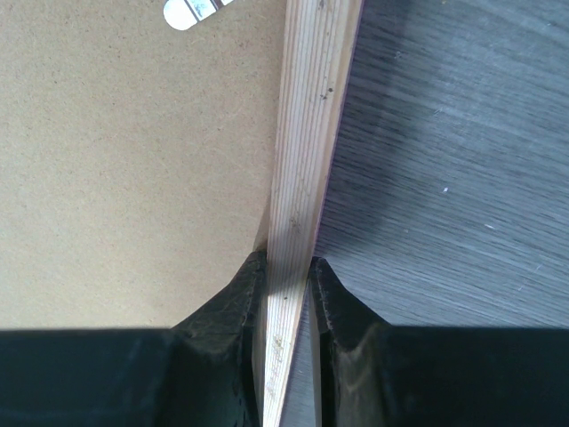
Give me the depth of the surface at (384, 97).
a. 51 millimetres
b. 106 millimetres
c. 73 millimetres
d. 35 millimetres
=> b
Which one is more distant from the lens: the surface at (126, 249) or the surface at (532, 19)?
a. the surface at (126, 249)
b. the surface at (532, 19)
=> a
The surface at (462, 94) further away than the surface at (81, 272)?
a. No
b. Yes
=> a
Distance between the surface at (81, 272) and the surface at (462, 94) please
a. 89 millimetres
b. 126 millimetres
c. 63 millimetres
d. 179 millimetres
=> d
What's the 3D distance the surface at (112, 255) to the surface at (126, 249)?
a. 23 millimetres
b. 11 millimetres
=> b
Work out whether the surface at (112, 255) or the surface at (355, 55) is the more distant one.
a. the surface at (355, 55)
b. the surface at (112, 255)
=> b
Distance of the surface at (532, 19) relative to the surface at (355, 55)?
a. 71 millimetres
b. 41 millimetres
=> b
